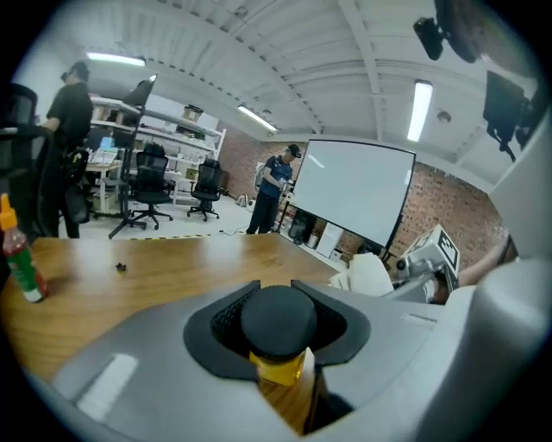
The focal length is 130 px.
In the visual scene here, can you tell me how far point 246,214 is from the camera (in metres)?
3.639

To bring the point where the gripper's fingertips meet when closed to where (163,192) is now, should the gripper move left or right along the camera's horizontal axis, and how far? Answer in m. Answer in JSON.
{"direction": "left", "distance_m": 1.781}

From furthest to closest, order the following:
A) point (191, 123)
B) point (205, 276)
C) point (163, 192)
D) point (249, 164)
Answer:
point (249, 164), point (191, 123), point (163, 192), point (205, 276)

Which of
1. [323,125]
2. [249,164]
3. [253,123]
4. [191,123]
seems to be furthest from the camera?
[249,164]

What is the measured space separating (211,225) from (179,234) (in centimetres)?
66.6

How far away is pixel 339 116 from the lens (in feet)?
7.283

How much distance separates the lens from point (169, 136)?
6.497 feet

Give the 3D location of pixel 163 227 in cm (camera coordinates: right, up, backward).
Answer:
(-164.9, -13.7, -156.3)

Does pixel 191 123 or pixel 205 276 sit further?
pixel 191 123

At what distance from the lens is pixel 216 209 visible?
319.9 cm

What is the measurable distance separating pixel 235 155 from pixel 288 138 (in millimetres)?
2786

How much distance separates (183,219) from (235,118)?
335.4 centimetres

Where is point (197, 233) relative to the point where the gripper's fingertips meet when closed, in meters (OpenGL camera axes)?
(-1.204, -0.181, -1.690)

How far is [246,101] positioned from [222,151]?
3923 millimetres

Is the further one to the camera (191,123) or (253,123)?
(253,123)

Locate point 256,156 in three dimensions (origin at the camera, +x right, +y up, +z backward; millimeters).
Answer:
(-709, 2291, -4549)

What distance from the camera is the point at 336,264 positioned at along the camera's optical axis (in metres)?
2.350

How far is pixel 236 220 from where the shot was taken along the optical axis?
9.598ft

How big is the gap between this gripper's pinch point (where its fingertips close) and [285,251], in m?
0.461

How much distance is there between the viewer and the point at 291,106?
2481 mm

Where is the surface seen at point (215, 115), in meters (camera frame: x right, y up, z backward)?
(-1.712, 2.920, -2.919)

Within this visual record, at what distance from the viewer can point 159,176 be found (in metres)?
1.598

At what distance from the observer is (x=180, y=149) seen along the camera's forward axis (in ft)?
10.733

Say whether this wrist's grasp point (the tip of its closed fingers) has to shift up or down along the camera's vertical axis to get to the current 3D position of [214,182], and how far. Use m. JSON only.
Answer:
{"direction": "up", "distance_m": 0.815}

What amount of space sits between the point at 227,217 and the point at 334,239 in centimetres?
236.9

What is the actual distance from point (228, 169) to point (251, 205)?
2786 mm

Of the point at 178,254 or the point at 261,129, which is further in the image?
the point at 261,129
